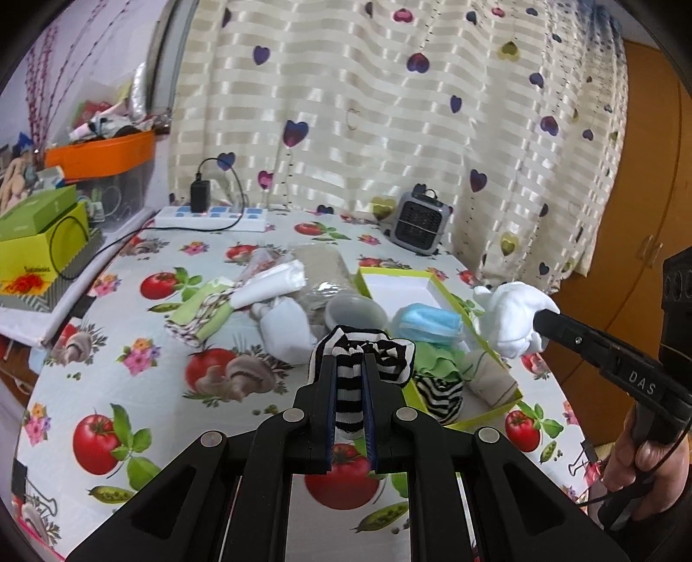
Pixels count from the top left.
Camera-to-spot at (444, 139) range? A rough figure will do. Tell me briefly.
Close to 59 cm.
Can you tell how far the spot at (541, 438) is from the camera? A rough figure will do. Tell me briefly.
Roughly 25 cm.
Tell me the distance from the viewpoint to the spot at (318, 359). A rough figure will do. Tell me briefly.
Roughly 13 cm.
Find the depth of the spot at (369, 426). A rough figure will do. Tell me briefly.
8 cm.
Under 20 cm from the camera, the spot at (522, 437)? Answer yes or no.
no
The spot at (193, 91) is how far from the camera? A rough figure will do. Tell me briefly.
I'd estimate 40 cm.
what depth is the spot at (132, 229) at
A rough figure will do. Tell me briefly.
Close to 44 cm.
